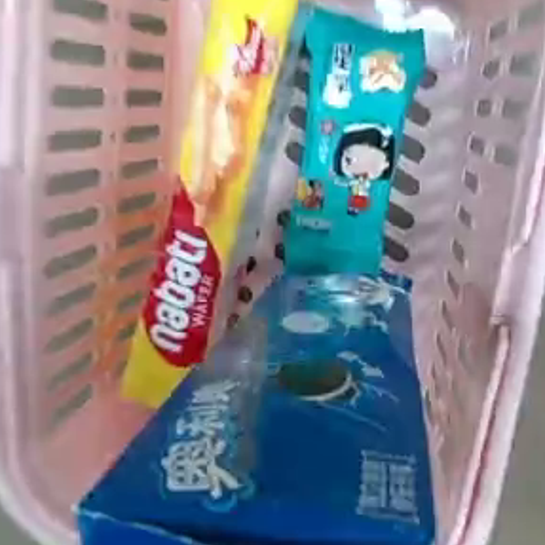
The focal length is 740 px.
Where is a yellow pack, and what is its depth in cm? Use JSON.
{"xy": [255, 2], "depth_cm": 28.3}
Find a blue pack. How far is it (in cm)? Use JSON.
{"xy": [259, 530], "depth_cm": 10.1}
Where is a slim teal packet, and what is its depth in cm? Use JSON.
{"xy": [369, 69], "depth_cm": 34.4}
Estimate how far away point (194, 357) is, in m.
0.33
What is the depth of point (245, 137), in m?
0.30
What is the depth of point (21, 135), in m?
0.26
